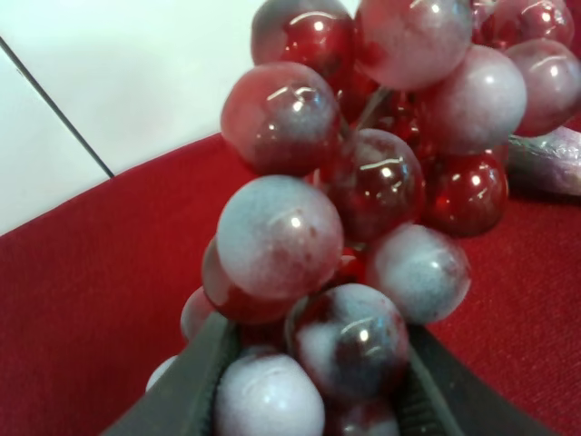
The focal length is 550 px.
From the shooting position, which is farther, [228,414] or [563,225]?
[563,225]

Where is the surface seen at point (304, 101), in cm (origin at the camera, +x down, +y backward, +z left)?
(-1.9, -8.9, -0.2)

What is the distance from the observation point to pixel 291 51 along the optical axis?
0.101m

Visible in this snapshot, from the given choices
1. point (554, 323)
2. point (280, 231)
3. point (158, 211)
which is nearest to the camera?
point (280, 231)

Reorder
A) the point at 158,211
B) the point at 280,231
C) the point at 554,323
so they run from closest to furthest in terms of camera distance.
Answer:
1. the point at 280,231
2. the point at 554,323
3. the point at 158,211

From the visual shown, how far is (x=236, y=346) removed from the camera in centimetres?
10.5

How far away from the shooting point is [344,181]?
9.6 cm

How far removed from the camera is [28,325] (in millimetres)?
367

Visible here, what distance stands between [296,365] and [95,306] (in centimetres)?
30.8

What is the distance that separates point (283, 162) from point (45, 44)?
36.3 cm

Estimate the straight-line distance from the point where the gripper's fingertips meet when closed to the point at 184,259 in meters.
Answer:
0.267

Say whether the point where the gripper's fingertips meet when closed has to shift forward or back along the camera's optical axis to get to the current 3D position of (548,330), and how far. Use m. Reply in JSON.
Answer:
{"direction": "forward", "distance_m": 0.184}

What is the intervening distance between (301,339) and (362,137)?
37 millimetres

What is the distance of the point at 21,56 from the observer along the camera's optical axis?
15.30 inches

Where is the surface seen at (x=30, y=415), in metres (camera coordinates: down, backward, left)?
(0.118, -0.334, 0.157)

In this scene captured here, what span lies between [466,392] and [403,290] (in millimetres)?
20

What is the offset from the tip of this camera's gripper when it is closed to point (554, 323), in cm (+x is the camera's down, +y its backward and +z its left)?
(2.9, -18.5, -13.9)

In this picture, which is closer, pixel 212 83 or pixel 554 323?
pixel 554 323

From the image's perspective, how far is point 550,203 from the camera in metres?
0.339

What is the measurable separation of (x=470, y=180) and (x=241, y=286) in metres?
0.049

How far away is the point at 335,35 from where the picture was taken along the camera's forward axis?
10.0 centimetres

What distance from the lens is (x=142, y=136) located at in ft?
1.514

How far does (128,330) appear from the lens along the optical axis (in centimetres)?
35.3

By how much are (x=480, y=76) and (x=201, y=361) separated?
0.069 metres

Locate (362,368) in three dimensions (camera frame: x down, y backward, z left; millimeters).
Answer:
(23, -86, -11)

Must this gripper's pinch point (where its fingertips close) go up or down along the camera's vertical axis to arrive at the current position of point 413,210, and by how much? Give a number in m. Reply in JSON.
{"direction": "up", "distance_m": 0.029}

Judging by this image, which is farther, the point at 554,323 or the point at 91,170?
the point at 91,170
